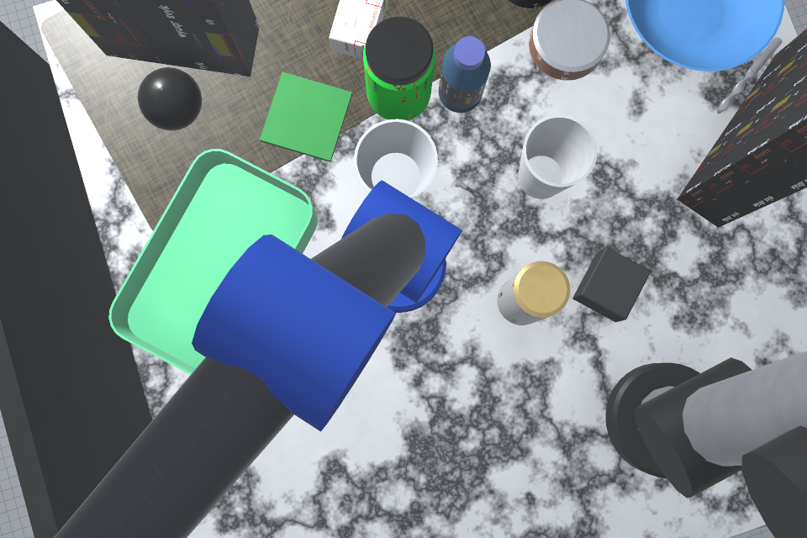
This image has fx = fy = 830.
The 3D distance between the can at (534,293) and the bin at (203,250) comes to 37 cm.
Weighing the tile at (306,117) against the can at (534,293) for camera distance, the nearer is the can.
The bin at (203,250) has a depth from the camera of 90 cm.
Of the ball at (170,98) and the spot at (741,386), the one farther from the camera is the ball at (170,98).
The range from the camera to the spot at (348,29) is 90 cm.
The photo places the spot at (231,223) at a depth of 90 cm.
